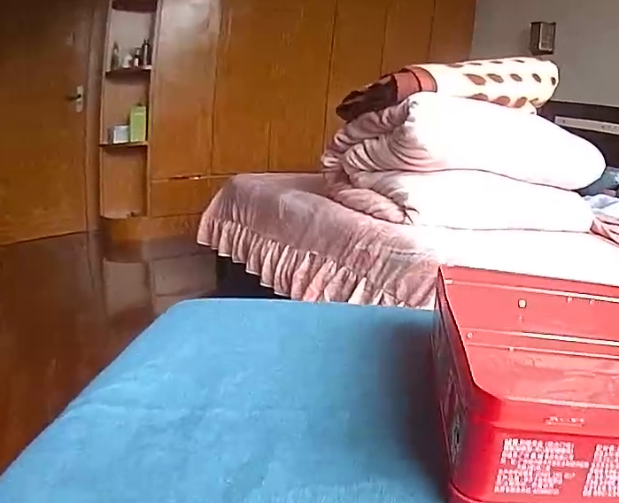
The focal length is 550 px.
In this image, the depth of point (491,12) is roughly 3728 mm.
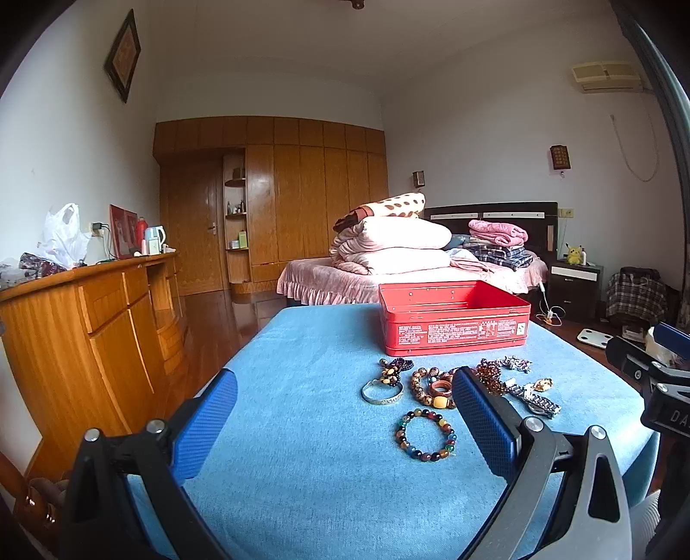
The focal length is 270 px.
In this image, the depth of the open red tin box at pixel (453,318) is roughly 363 mm.
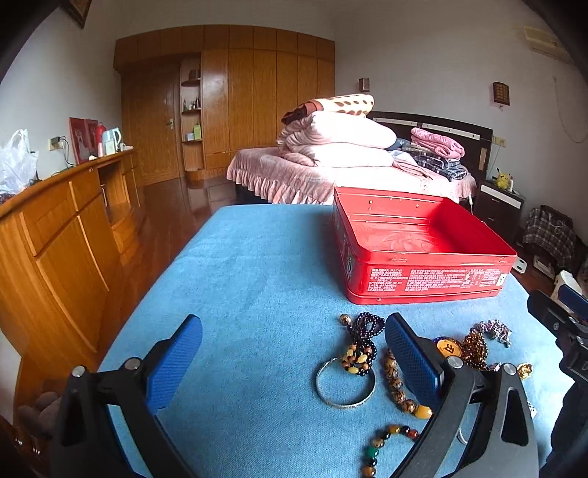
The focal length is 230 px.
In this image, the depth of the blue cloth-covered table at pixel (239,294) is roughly 250 mm.
